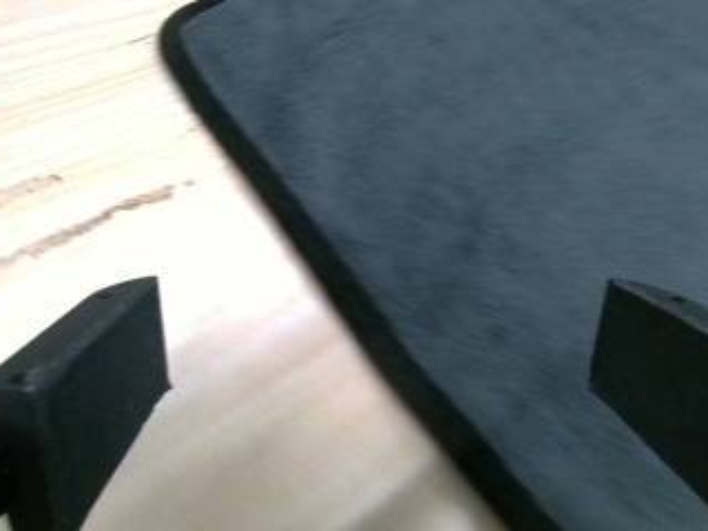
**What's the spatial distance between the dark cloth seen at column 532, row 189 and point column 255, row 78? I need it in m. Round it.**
0.12 metres.

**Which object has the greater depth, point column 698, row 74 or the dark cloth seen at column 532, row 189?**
Point column 698, row 74.

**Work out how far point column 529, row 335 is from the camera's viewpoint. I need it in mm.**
146 millimetres.

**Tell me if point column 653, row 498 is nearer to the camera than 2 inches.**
No.

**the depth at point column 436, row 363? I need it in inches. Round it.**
5 inches.

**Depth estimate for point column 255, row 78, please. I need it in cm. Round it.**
19 centimetres.

